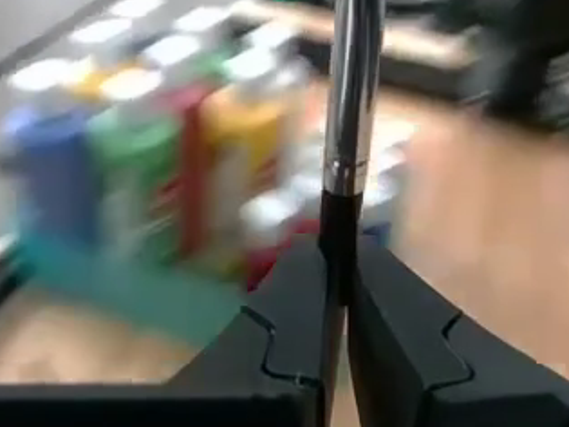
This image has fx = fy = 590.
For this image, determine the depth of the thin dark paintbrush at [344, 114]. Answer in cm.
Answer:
9.8 centimetres
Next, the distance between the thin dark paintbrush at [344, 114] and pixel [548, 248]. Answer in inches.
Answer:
18.3 inches
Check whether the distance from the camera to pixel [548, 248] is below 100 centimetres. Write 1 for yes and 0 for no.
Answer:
1
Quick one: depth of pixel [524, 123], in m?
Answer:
0.666 metres
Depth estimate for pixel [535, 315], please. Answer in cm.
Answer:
44.8 centimetres
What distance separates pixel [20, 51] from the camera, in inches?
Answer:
92.1 inches
